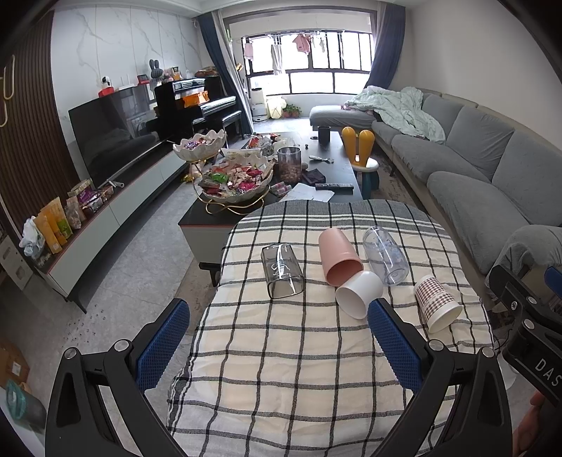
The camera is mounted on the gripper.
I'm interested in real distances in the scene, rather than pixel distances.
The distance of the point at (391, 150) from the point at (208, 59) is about 3151 millimetres.
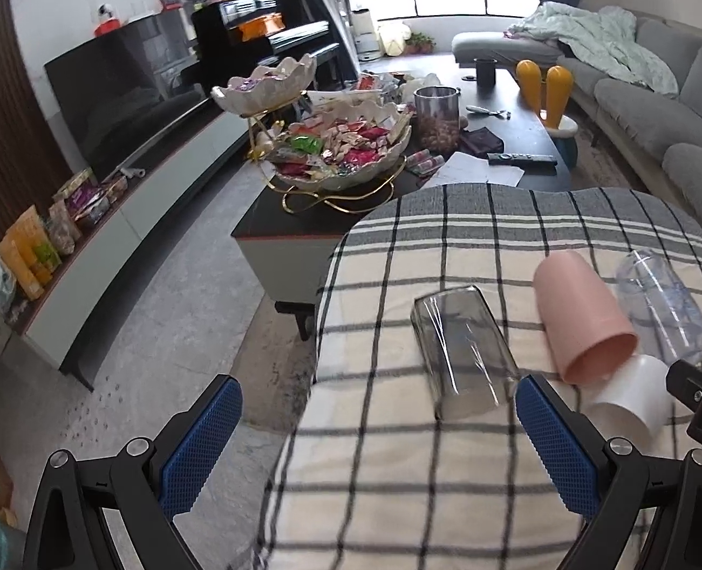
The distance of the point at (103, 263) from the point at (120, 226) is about 169 millimetres.
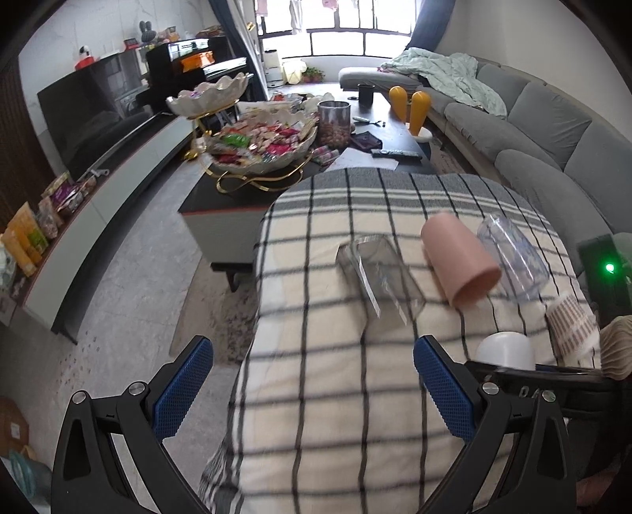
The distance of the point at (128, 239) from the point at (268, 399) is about 1459 millimetres.
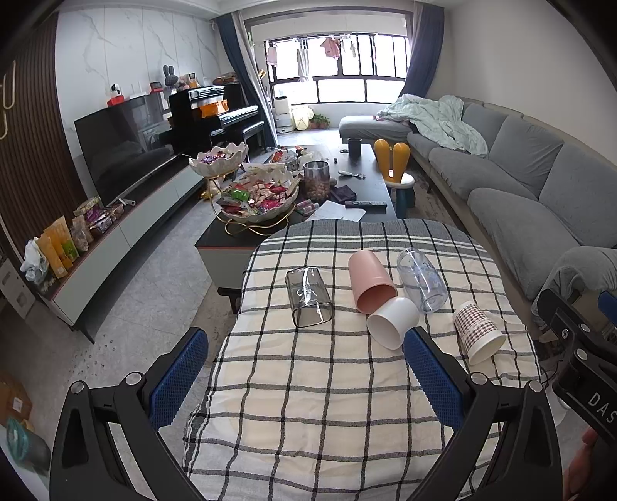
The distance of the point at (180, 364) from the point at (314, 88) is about 4931 millimetres.
